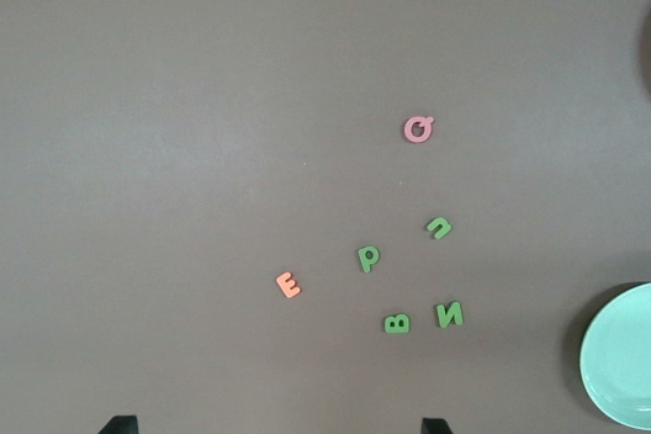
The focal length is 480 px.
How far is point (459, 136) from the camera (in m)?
0.608
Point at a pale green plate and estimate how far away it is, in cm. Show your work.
Location: (647, 353)
Edges: (639, 286), (639, 428)
Span in pixels = 428 - 286 = 142 px
Physical span ≈ 18.8 cm
Distance = focal length * physical span / span in pixels = 480 * 18.8 / 142 = 63.5 cm
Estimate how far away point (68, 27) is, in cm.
61.7
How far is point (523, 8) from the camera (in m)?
0.582
